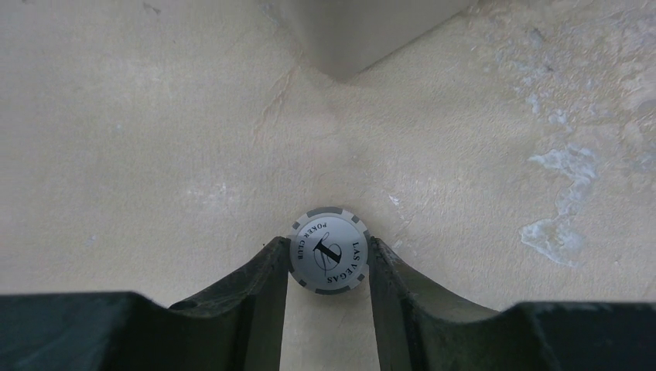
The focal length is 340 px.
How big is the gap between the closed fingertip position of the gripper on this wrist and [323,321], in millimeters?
43

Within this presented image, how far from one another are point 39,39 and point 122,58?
0.146 feet

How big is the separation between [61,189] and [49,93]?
0.164 ft

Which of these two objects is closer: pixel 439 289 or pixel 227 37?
pixel 439 289

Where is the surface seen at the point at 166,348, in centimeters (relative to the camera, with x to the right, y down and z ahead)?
(-2.1, 1.9, 4.1)

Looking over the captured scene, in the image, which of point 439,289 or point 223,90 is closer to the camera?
point 439,289

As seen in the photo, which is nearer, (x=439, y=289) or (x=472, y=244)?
(x=439, y=289)

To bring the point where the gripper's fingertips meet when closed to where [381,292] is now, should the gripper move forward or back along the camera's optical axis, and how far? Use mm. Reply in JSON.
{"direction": "back", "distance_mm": 43}

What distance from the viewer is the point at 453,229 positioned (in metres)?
0.164

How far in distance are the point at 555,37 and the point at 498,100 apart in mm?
42

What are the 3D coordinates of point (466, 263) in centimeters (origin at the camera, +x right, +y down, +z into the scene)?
(6.5, 3.6, 16.4)

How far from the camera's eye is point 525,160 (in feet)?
0.537

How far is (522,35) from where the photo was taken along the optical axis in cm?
16.4

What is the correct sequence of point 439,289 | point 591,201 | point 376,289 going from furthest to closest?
point 591,201 > point 376,289 > point 439,289

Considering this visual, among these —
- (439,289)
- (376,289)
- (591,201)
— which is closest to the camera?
(439,289)

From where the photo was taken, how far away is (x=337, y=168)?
0.544ft

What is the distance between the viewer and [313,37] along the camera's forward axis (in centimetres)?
11.2

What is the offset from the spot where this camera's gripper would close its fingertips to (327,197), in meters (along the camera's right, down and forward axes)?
(-0.001, -0.023, 0.018)

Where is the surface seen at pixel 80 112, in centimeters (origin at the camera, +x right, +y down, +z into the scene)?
(-12.9, -4.0, 16.9)

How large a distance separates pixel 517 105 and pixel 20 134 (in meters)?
0.251

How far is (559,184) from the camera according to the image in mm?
163

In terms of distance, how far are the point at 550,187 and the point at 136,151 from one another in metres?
0.207

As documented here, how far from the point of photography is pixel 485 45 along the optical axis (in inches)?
6.46

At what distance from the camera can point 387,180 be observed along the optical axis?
6.51 inches

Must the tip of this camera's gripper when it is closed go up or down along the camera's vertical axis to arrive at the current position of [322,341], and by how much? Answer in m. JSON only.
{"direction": "down", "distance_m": 0.049}

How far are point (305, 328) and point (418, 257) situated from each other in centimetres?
6.6

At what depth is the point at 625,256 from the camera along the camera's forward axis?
0.162 m
